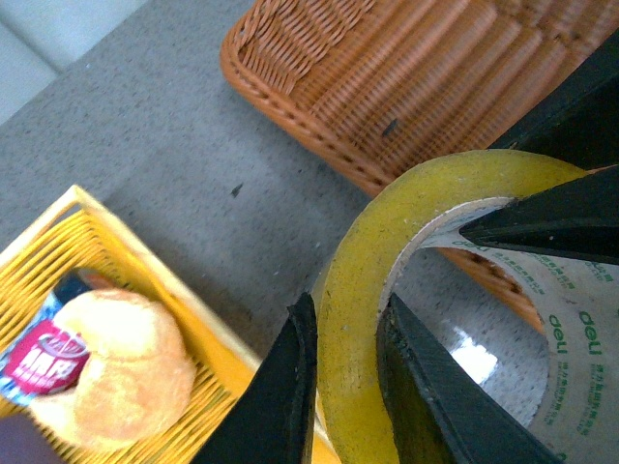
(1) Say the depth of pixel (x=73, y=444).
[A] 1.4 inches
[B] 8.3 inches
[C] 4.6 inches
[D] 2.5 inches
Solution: B
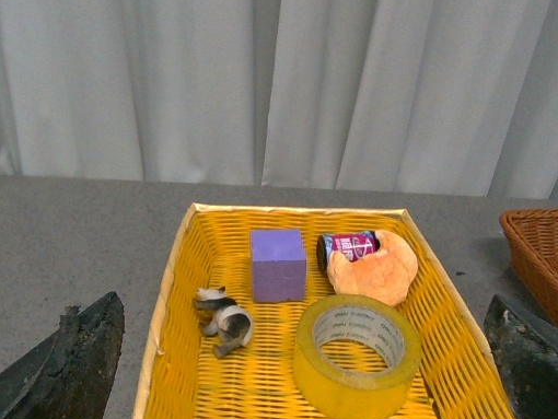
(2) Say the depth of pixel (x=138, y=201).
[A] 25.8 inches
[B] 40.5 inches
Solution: A
